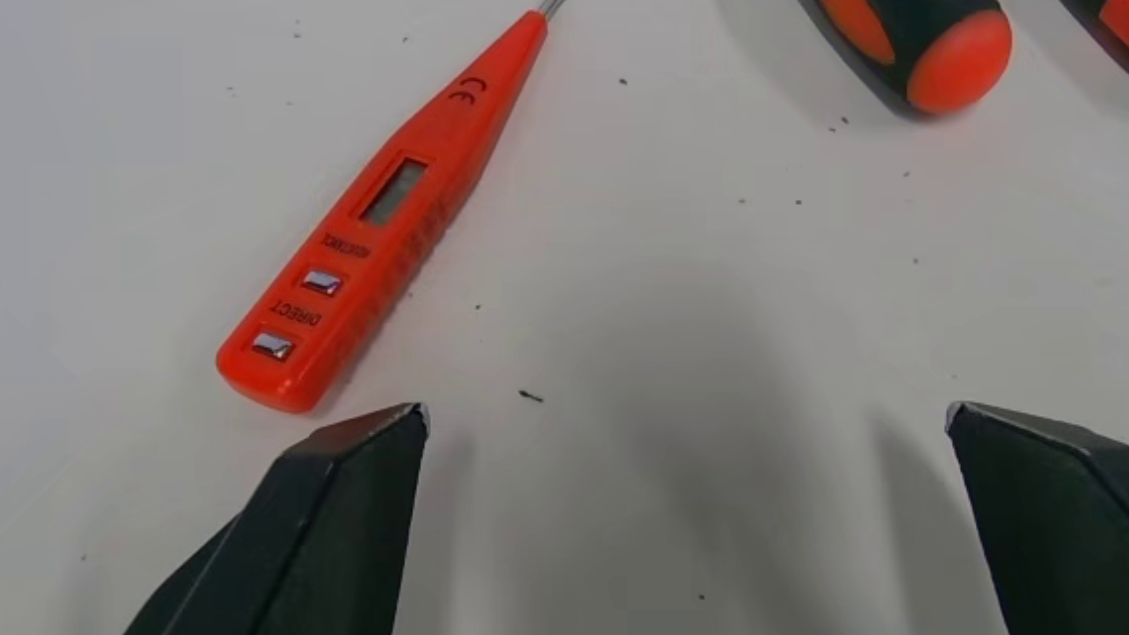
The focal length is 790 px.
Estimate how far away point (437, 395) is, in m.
0.131
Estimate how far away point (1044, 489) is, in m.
0.081
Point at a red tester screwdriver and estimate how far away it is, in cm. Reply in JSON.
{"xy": [387, 211], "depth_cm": 13.7}
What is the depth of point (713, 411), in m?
0.130
